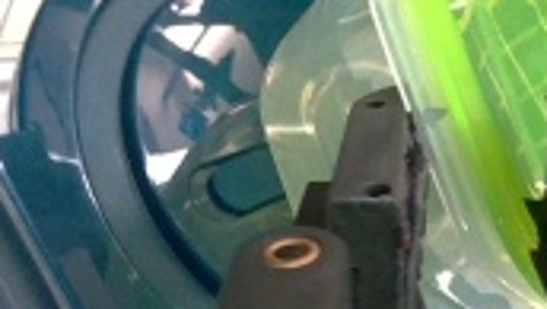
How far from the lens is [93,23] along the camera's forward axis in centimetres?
15.5

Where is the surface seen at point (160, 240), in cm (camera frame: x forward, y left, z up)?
(13.9, 2.0, -1.6)

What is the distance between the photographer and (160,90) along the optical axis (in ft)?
0.511

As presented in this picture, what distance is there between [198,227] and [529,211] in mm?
68

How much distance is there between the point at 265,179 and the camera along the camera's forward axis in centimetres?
15.3

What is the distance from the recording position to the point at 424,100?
98mm

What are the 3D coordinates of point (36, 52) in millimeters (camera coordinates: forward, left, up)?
(144, 45, 20)

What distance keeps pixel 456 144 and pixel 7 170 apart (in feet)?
0.260

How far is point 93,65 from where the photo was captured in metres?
0.150

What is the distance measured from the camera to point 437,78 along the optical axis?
0.315ft

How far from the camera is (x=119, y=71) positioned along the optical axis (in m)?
0.153

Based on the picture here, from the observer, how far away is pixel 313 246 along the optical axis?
73 mm

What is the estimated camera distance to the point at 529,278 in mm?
97

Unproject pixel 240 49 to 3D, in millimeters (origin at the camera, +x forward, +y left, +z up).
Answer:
(174, 7, 26)
